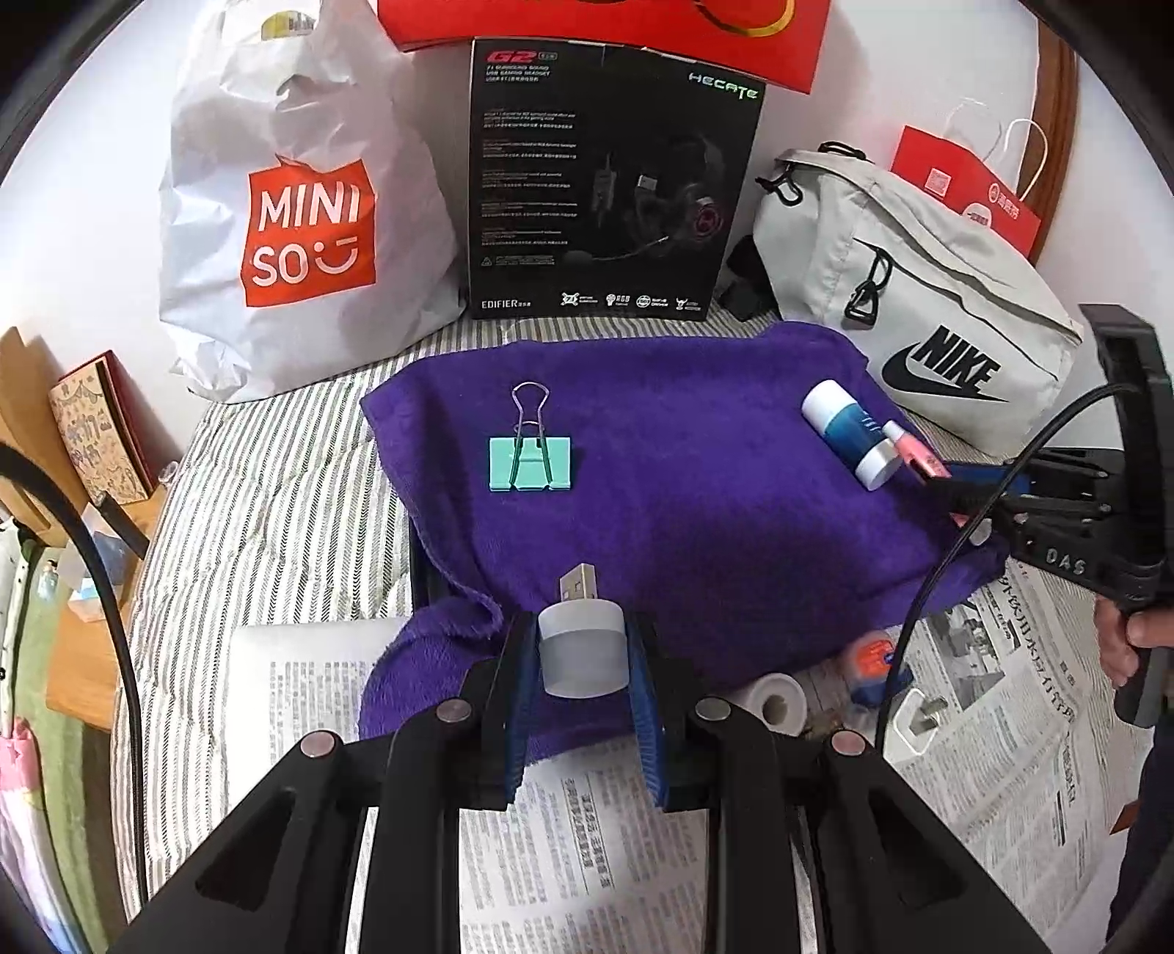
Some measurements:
[request] To drag a cursor across this photo from the tube to the teal binder clip, which way would you move the mouse, left or right? Answer in JSON.
[reply] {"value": "left"}
[request] If a person looks straight into the lens, is the teal binder clip on their right side relative to the tube? Answer in JSON.
[reply] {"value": "yes"}
[request] Taking image rows numbered from the bottom, is the row of the teal binder clip minus the row of the tape roll positive or negative? Answer in JSON.
[reply] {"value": "positive"}
[request] Suppose scene points in front of the lens get negative z values. Which object's z is the maximum of the two, the teal binder clip or the tape roll? Answer in JSON.
[reply] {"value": "the tape roll"}
